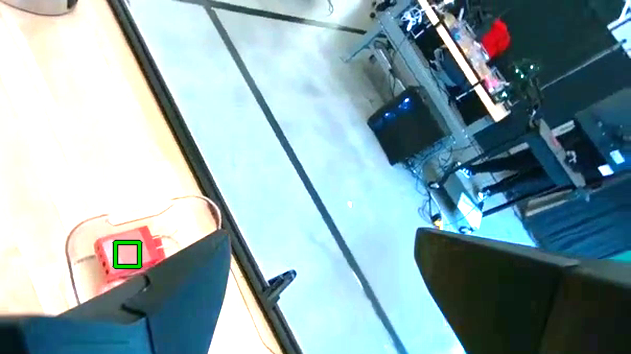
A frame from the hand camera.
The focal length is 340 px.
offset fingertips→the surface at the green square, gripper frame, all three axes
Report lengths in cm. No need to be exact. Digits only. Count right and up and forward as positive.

-20, -15, 23

